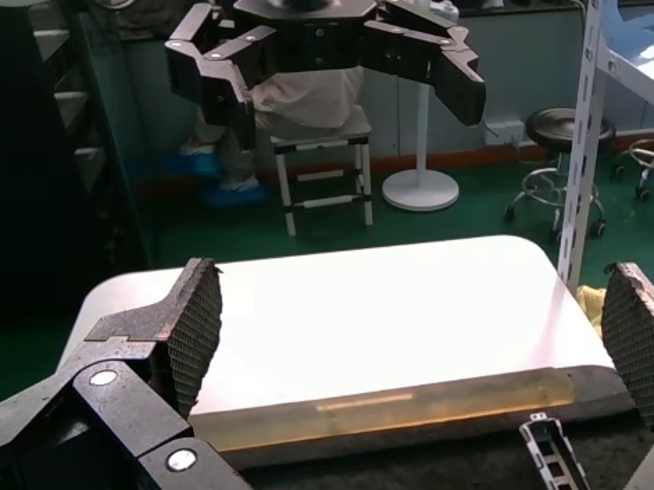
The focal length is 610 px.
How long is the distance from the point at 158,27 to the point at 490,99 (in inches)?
56.93

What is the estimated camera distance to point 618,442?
1.646ft

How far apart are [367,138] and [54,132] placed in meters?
1.04

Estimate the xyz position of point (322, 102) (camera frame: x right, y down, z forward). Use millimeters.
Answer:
(-9, -495, 2104)

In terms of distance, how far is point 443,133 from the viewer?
9.104ft

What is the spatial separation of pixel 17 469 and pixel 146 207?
7.562 ft

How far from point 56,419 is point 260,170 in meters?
2.62

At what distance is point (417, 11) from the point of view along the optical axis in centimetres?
33.5

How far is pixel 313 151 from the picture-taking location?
2.61 m

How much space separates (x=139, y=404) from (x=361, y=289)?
64.7 centimetres

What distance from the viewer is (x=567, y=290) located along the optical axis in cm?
72.4

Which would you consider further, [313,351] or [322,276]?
[322,276]

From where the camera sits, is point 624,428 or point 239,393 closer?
point 624,428

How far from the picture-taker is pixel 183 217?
263.7 centimetres

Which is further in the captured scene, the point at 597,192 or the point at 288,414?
the point at 597,192

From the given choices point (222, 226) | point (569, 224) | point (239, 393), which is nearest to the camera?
point (239, 393)

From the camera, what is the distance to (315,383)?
2.001ft

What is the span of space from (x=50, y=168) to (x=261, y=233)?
85.3 centimetres

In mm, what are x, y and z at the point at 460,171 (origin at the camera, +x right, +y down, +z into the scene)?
(637, -349, 2833)

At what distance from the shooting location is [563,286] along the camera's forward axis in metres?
0.73

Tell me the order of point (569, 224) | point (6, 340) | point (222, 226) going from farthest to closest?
1. point (222, 226)
2. point (6, 340)
3. point (569, 224)

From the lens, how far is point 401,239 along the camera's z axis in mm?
2380

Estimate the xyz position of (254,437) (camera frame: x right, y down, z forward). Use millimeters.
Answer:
(-62, 170, 539)
